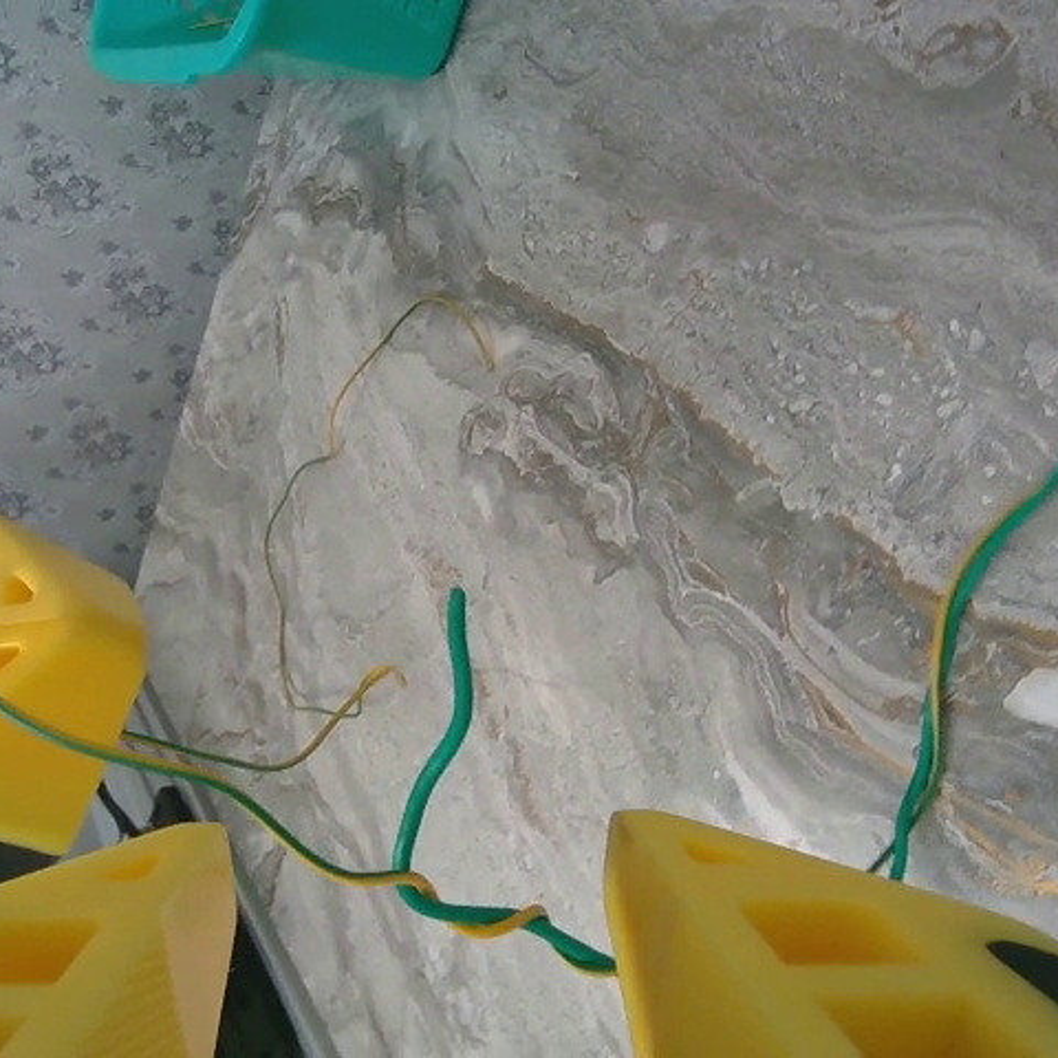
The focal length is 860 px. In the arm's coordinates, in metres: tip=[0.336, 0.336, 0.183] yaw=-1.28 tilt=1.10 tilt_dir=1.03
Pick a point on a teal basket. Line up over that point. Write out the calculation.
Teal basket: at (270, 49)
Going straight down, the gripper lands at: (1006, 804)
Error right in the image ≈ -0.164 m
Error up in the image ≈ 0.281 m
Image right, in the arm's axes = (cos(yaw), sin(yaw)) = (cos(-1.28), sin(-1.28)) = (0.287, -0.958)
Image up, in the arm's axes = (-sin(yaw), cos(yaw)) = (0.958, 0.287)
Move = error right × image right + error up × image up = -0.164 × (0.287, -0.958) + 0.281 × (0.958, 0.287) = (0.222, 0.238) m
New position = tip + move = (0.336, 0.336) + (0.222, 0.238) = (0.558, 0.574) m
Length of the move = √(0.222² + 0.238²) = 0.325 m
Already lined up (within 0.02 m)? 0.325 ≥ 0.02, so no
